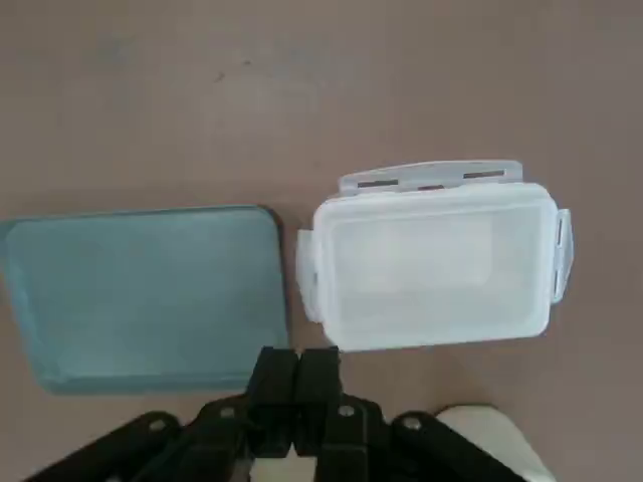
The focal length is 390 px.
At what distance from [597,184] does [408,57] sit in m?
0.275

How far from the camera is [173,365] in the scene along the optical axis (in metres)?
0.524

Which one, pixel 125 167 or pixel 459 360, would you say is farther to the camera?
pixel 459 360

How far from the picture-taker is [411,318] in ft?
1.387

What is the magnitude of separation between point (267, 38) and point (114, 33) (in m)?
0.170

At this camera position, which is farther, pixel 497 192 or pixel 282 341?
pixel 282 341

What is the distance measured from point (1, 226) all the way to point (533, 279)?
24.27 inches

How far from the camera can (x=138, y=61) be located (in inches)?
17.07

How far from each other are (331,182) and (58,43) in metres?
0.340

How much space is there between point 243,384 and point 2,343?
1.084ft

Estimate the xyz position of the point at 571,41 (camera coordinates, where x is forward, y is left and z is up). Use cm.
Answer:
(42.7, -27.3, 22.6)

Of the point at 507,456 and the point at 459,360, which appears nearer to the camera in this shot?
the point at 507,456

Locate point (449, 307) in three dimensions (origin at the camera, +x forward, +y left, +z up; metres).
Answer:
(0.439, -0.141, -0.071)

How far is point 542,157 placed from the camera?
1.504 ft

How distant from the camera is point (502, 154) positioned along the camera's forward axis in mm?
457

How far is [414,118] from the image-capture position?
0.448m

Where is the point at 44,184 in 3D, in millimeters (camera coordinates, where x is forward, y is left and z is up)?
(468, 340, 74)

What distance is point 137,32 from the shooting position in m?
0.426

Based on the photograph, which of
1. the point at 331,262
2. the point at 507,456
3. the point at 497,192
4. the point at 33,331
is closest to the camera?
the point at 497,192

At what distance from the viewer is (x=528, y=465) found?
0.430 m

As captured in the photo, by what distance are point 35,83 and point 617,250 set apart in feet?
2.386

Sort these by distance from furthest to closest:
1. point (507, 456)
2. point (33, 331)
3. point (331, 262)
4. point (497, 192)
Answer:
1. point (33, 331)
2. point (507, 456)
3. point (331, 262)
4. point (497, 192)

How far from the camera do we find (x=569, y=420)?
0.552 meters
